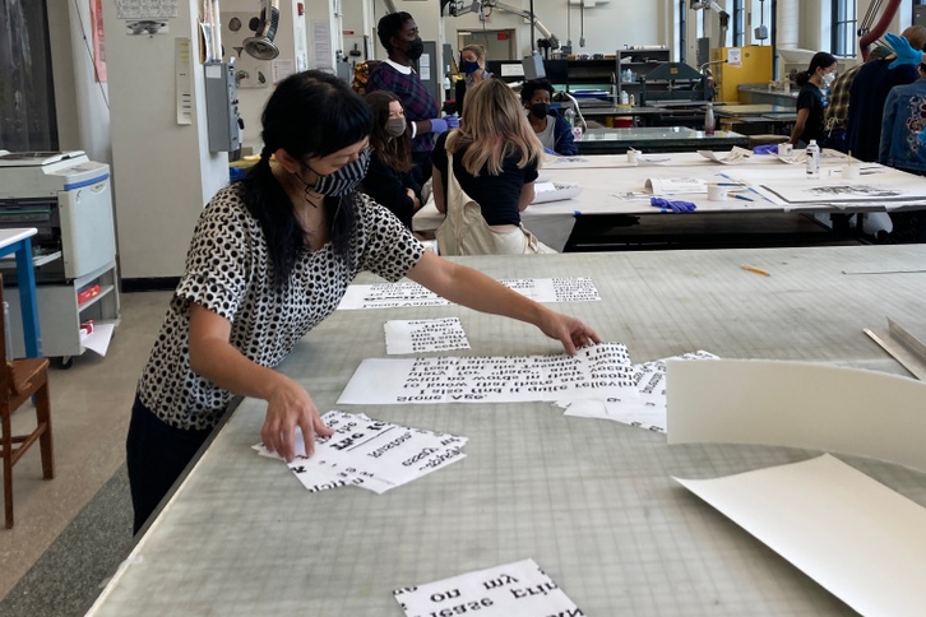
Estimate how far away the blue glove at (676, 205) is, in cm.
374.8
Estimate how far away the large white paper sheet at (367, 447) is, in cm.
121.8
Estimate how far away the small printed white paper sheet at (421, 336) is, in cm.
173.0
